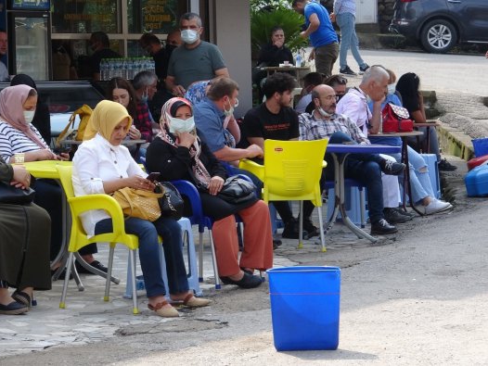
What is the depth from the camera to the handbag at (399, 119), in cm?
2007.6
